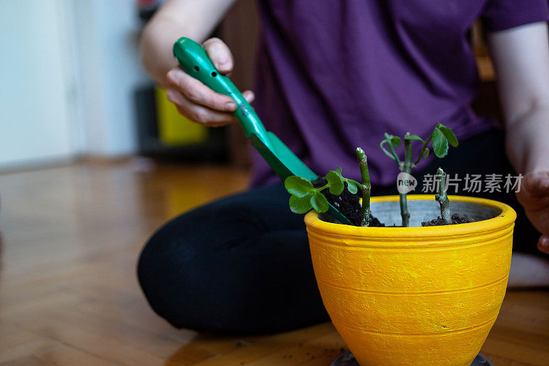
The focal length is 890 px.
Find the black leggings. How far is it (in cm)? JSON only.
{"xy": [269, 255], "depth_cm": 114.3}
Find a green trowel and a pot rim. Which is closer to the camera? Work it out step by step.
Green trowel: at (245, 115), depth ~ 100.1 cm
Pot rim: at (421, 231), depth ~ 81.9 cm
Comparison: 81.9 < 100.1
Closer to the camera: pot rim
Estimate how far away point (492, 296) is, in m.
0.86
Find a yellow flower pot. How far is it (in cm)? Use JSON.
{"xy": [414, 279], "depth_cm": 83.1}
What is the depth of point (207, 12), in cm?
126.0
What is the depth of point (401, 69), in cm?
128.7
